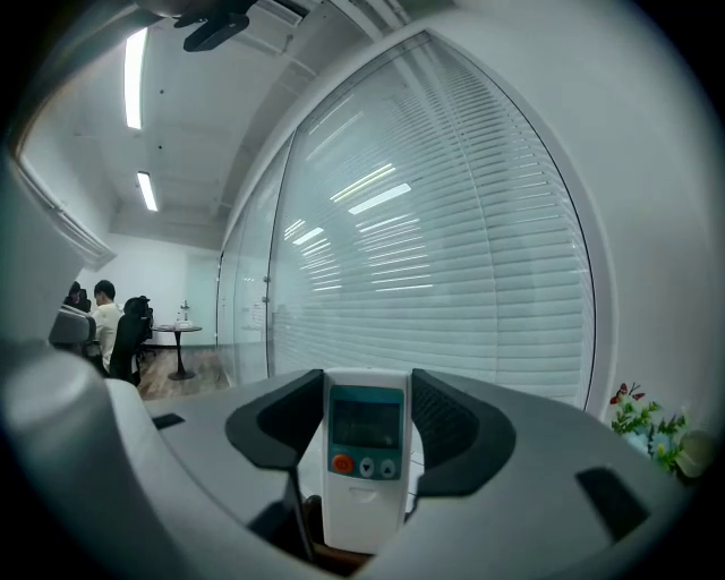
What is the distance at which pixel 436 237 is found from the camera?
31.0cm

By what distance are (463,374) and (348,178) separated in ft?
1.970

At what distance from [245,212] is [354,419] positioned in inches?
95.01

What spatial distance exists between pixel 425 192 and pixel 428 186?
15 mm

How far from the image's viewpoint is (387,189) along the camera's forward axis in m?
0.392

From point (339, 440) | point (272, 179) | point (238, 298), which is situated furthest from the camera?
point (238, 298)

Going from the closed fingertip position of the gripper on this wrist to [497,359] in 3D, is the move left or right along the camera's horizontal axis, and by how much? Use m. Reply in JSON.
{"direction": "right", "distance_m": 0.220}

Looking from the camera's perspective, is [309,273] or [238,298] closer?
[309,273]

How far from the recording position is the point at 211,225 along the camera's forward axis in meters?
3.339

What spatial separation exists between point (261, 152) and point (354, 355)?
9.449 ft

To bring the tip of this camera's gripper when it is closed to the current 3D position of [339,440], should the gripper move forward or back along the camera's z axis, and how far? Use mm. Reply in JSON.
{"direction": "back", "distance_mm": 26}

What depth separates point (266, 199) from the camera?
1.080m

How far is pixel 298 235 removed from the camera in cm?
65.8

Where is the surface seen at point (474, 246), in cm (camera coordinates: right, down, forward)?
(18.7, -7.2, 26.5)

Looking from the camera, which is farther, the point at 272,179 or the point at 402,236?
the point at 272,179

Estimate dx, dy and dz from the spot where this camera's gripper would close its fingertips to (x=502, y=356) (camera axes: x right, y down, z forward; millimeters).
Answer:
(225, 57, 115)

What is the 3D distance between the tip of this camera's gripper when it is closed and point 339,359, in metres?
0.382

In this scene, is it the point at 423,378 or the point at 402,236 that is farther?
the point at 402,236

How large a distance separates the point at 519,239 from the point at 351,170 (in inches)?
19.66

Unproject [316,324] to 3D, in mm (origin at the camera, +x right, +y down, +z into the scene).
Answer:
(-159, 118, 530)

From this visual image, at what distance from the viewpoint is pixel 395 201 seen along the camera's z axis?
37.5cm

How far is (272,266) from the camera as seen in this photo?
0.819 metres

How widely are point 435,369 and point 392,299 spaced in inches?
6.50

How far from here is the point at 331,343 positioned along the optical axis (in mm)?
478

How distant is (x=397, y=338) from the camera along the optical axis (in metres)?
0.349

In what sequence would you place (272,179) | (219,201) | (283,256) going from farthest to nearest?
1. (219,201)
2. (272,179)
3. (283,256)

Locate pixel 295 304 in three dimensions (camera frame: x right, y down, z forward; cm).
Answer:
(-27.4, 6.4, 63.0)
